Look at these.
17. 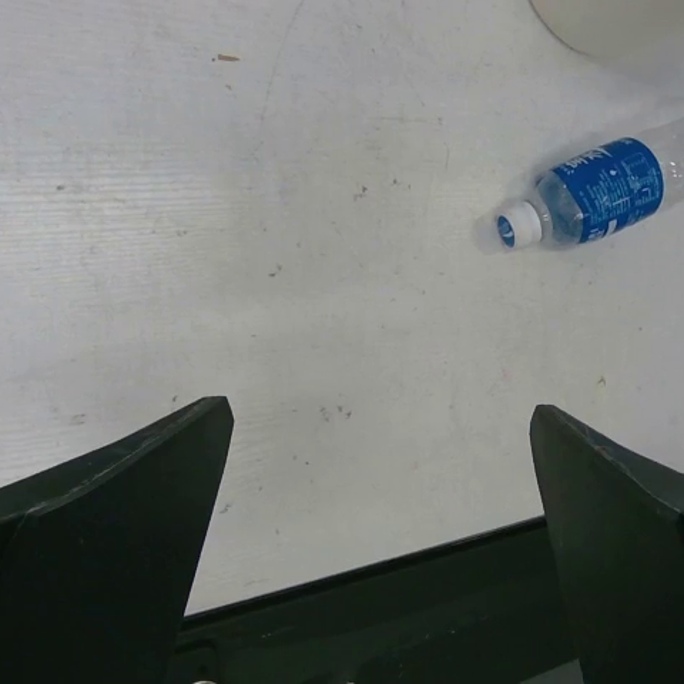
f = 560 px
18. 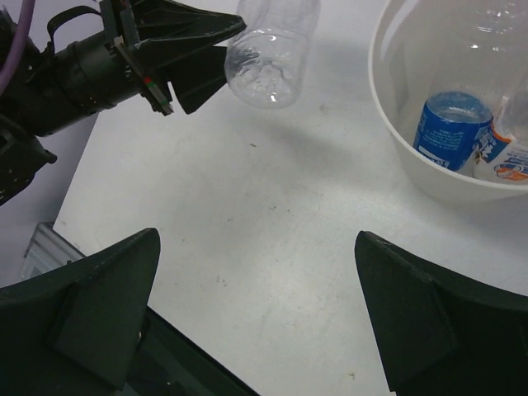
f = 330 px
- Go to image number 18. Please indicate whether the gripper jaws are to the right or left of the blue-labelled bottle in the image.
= left
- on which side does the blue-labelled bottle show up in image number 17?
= right
